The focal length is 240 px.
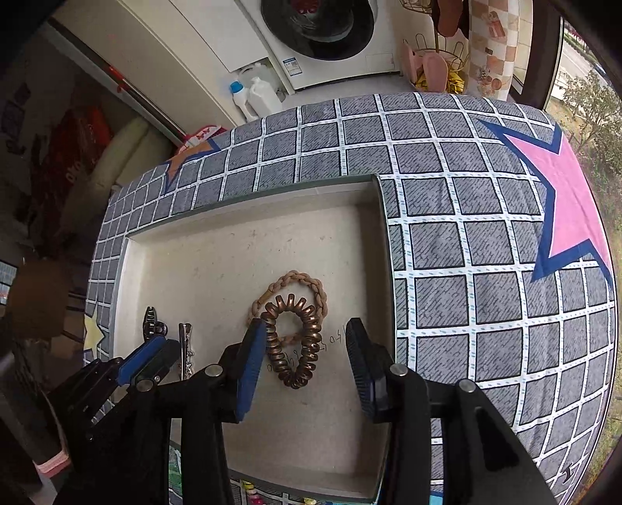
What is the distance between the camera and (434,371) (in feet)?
0.412

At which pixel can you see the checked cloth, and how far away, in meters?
(466,241), 0.139 meters

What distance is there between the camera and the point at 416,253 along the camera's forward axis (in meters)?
0.151

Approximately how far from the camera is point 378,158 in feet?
0.589

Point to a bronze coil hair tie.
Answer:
(311, 349)

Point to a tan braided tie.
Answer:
(306, 278)

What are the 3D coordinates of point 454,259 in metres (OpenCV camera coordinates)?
(0.101, -0.004, 0.139)

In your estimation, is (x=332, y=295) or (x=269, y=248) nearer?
(x=332, y=295)

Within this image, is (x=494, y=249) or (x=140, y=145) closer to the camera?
(x=494, y=249)

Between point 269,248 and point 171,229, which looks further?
point 171,229

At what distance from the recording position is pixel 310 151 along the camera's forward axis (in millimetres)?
205

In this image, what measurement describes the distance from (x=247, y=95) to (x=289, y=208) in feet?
3.676

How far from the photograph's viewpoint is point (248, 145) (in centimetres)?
23.5

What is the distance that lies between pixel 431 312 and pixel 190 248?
22.0 centimetres

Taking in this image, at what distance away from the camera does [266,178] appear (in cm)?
21.6

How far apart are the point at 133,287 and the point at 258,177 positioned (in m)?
0.203

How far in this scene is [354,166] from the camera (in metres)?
0.185

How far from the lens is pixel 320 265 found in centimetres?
17.0

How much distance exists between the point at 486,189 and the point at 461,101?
0.364 feet

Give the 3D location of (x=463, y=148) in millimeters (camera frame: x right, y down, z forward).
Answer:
(136, -100, 154)
